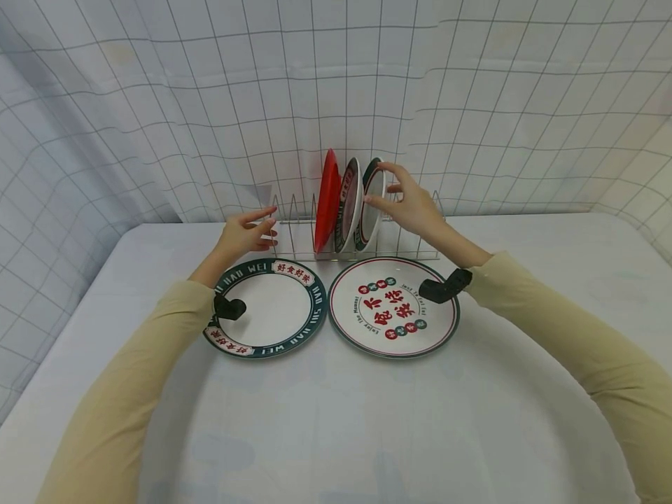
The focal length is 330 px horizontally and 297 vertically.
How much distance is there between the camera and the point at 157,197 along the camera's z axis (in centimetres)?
65.3

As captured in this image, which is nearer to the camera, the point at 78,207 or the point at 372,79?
the point at 372,79

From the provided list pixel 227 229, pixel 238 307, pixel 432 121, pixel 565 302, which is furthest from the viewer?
pixel 432 121

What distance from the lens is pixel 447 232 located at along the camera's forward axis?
410 mm

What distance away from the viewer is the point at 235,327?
50.9cm

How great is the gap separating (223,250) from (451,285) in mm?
302

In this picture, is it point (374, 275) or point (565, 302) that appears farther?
point (374, 275)

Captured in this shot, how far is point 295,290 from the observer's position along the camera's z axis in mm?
552

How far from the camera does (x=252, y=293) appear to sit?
55.8cm

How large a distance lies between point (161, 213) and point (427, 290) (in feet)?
1.87

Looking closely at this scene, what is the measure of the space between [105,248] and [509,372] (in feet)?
2.43

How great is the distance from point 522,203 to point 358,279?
15.36 inches

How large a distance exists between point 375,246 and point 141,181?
0.45m

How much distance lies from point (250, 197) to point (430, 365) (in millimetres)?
461

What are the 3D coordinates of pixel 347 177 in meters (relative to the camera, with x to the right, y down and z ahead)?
(0.021, -0.152, 0.623)

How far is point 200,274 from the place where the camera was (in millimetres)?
432

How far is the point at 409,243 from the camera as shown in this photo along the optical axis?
2.010 feet

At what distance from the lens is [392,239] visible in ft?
2.12

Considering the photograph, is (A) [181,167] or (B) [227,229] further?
(A) [181,167]

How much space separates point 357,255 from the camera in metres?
0.61

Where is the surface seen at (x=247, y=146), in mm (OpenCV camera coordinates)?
(-152, -202, 571)

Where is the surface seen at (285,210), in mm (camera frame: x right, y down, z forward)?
(-98, -88, 641)

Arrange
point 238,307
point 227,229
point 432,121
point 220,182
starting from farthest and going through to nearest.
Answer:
point 220,182 → point 432,121 → point 227,229 → point 238,307
